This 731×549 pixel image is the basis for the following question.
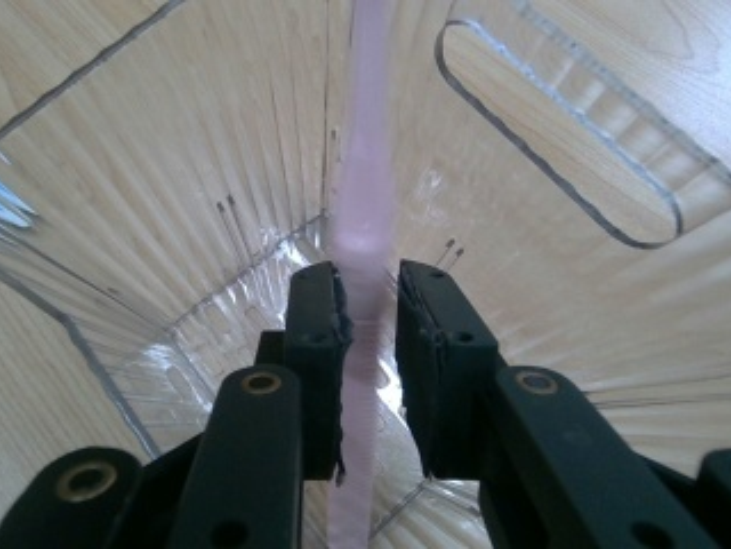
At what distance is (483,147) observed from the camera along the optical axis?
208mm

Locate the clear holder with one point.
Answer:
(124, 229)

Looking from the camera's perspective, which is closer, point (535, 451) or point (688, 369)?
point (535, 451)

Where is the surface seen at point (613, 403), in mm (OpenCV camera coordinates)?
(85, 45, 179)

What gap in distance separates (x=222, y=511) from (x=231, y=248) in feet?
0.42

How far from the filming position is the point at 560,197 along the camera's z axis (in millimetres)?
204

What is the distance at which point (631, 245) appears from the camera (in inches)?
7.86

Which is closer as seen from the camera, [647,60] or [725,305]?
[725,305]

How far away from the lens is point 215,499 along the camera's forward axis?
0.161ft

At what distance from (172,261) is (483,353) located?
0.10 m

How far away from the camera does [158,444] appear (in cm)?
15.9

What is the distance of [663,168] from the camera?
0.21m

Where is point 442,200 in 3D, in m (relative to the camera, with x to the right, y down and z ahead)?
(0.030, -0.029, 0.198)

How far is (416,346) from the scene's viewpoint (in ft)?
0.28

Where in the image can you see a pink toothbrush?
[366,138]

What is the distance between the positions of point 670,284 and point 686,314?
0.47 inches

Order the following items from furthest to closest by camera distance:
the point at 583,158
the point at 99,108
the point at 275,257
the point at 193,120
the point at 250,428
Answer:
the point at 583,158 → the point at 275,257 → the point at 193,120 → the point at 99,108 → the point at 250,428

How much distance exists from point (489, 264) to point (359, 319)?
106 mm

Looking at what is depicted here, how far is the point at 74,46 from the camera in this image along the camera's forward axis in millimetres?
206
